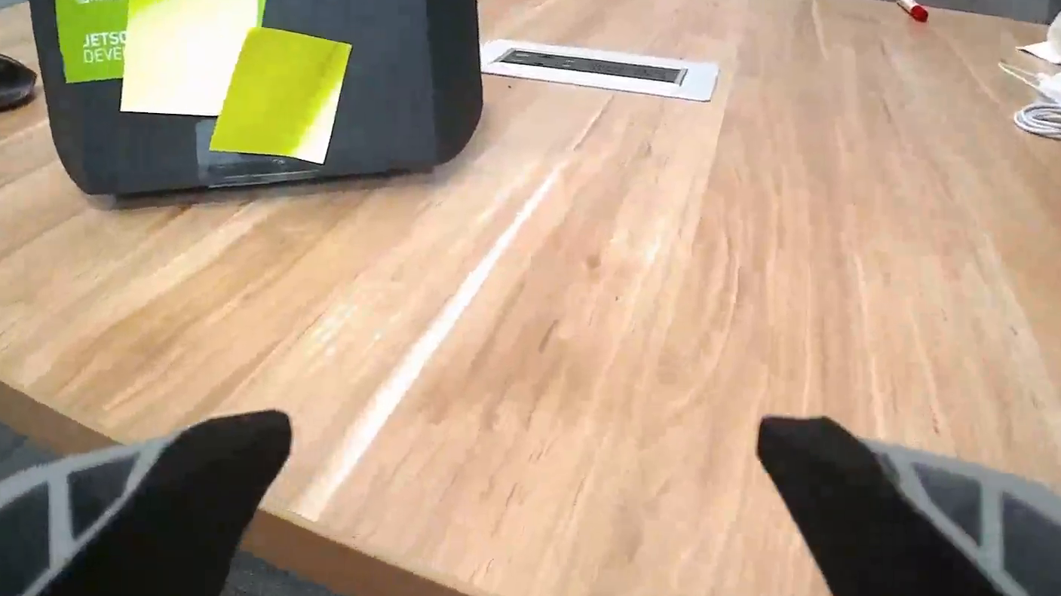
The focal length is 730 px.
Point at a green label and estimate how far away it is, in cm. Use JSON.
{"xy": [91, 2], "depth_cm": 41.3}
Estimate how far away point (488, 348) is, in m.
0.337
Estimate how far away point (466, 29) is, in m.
0.493
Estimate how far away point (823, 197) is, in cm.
48.6
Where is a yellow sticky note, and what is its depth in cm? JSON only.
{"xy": [286, 85], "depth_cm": 44.0}
